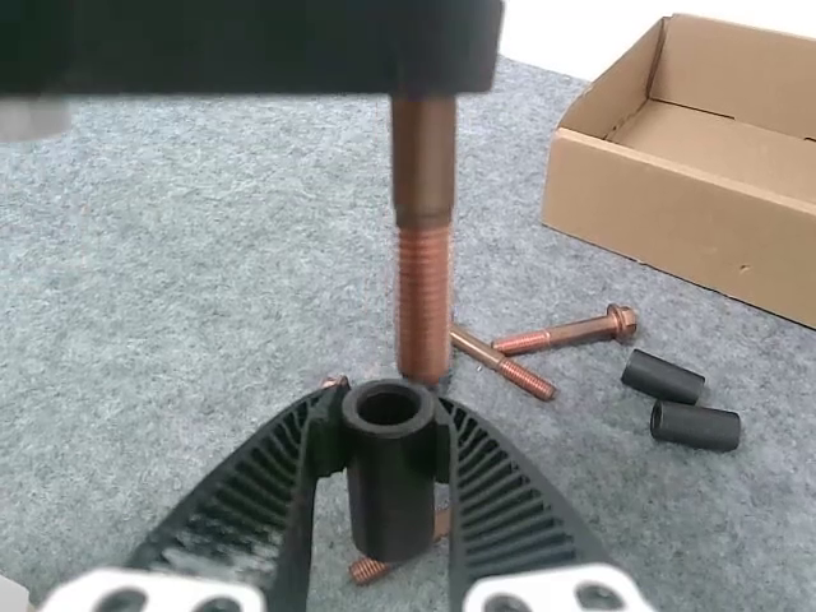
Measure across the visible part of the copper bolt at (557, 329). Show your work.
Real size ≈ 6.3 cm
Opposite edges: (513, 335), (635, 320)
Size in the image = √((635 − 513)² + (335 − 320)²) = 123 px
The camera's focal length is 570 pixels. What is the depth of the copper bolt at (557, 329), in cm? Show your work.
Distance from the camera = focal length × real size / size in the image = 570 × 6.3 / 123 = 29.2 cm
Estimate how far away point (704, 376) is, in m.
0.291
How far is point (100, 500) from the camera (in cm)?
25.7
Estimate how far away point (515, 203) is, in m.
0.385
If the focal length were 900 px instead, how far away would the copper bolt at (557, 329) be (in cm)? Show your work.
Distance from the camera = focal length × real size / size in the image = 900 × 6.3 / 123 = 46.1 cm
